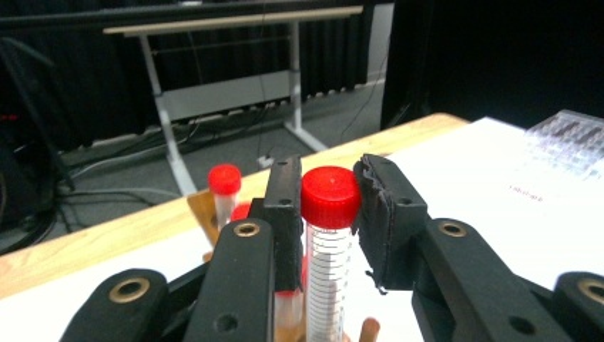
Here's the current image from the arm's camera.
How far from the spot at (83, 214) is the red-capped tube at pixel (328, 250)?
159.4 cm.
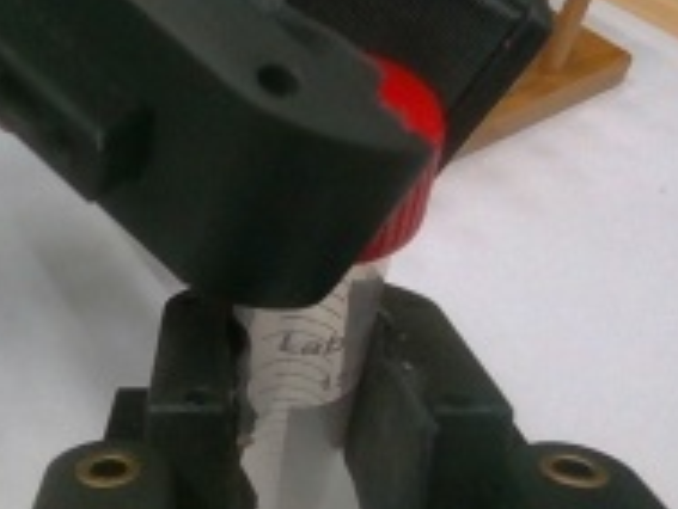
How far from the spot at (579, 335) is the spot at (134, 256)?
15.7 cm.
